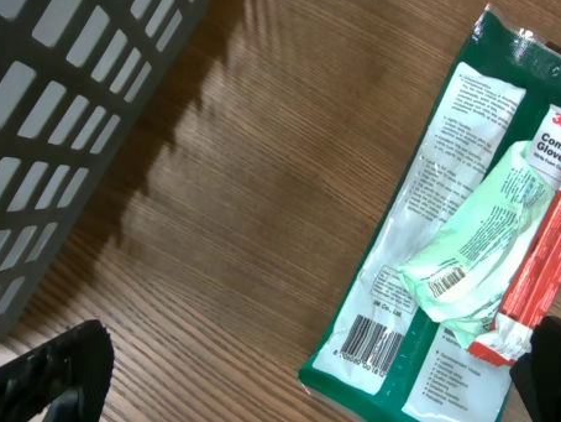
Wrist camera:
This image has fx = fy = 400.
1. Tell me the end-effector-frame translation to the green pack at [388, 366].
4.5 cm to the right; 14.7 cm down; 12.2 cm forward
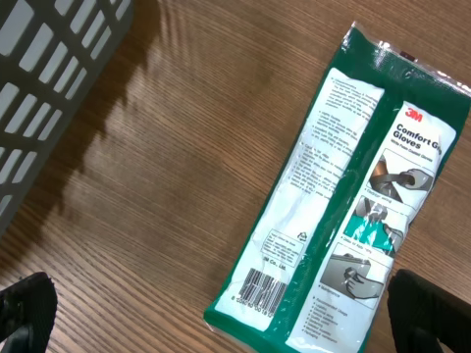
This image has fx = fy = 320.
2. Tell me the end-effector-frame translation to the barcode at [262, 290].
3.3 cm to the right; 13.2 cm down; 12.8 cm forward
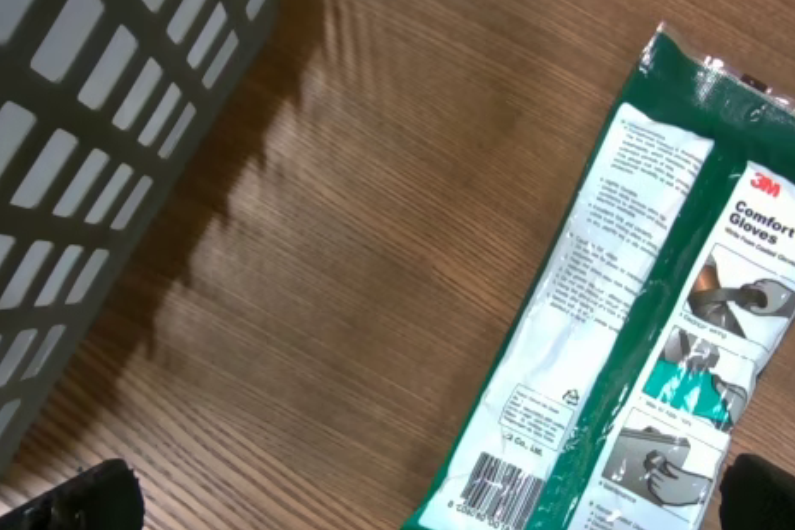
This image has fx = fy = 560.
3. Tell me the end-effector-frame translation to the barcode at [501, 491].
3.3 cm to the right; 13.2 cm down; 12.8 cm forward
